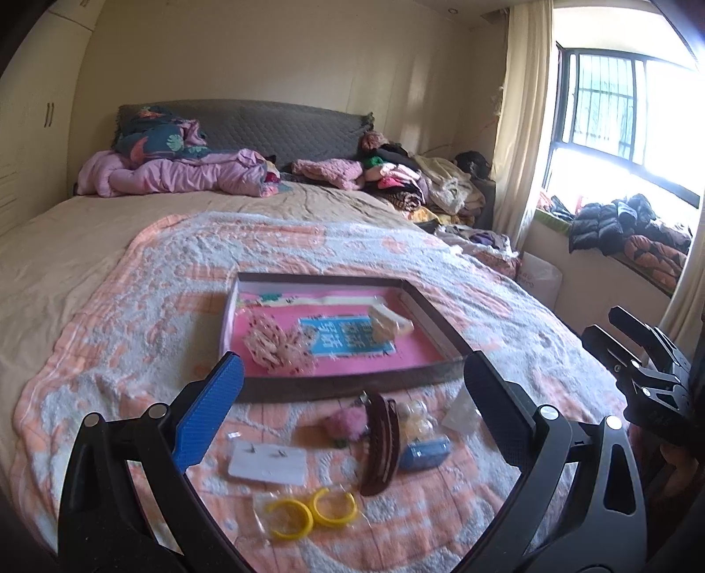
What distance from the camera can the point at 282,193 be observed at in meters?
1.328

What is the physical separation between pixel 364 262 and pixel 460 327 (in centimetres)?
28.4

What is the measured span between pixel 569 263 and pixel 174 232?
198.2cm

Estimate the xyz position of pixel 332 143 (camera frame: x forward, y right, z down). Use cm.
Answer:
(194.0, -15.5, -107.9)

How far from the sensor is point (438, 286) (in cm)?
58.1

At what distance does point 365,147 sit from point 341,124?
11.17 inches

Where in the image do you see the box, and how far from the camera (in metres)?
(445, 326), 0.380 metres

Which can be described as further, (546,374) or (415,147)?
(415,147)

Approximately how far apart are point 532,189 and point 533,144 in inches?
12.78

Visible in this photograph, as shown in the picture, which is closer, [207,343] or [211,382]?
[211,382]

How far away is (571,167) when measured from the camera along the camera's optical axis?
5.629 ft

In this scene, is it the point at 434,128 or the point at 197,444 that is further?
the point at 434,128

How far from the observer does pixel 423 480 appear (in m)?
0.194

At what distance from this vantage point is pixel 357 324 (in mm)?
400

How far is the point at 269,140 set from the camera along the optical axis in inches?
70.46

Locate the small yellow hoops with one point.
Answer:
[313, 511]

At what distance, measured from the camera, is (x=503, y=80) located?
5.048ft

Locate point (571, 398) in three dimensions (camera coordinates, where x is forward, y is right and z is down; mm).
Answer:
(301, 356, 191)

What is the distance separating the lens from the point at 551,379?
34.1cm
